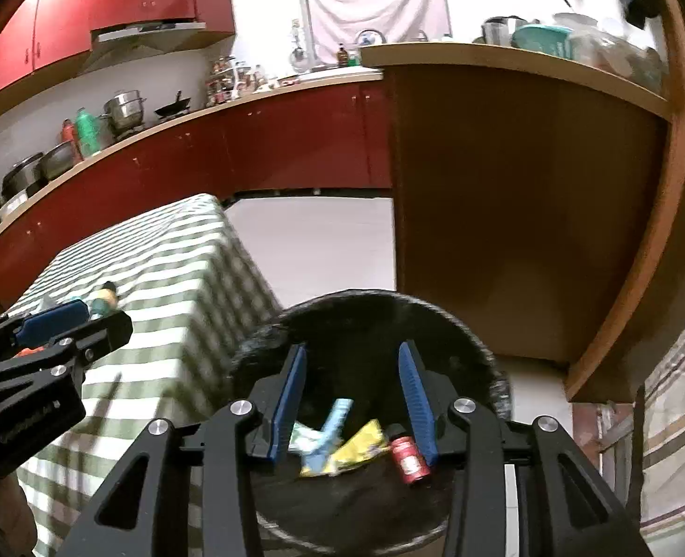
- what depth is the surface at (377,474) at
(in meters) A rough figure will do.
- ~0.21 m
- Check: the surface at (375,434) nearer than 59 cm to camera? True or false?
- True
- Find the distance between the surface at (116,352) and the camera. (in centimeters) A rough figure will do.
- ~16 cm
